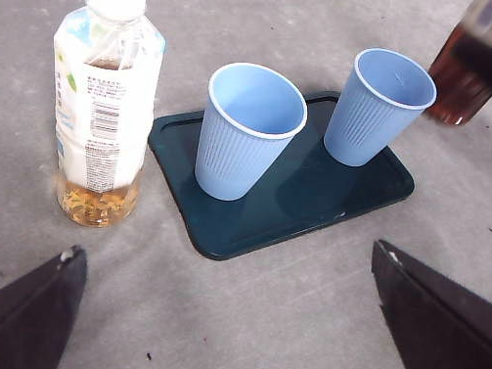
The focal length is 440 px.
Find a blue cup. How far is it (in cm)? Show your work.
Location: (372, 110)
Edges: (324, 143), (414, 61)
Size in the image = sqrt((414 - 324)^2 + (143 - 61)^2) = 122 px
Physical size: about 12.2 cm
Distance from the camera = focal length * physical size / size in the image = 440 * 12.2 / 122 = 44.0 cm
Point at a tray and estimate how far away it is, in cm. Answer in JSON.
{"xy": [308, 192], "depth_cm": 44.7}
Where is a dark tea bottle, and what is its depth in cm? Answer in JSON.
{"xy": [487, 58], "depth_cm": 48.0}
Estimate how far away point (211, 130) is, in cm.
35.5
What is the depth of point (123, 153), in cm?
29.8
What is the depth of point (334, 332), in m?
0.365
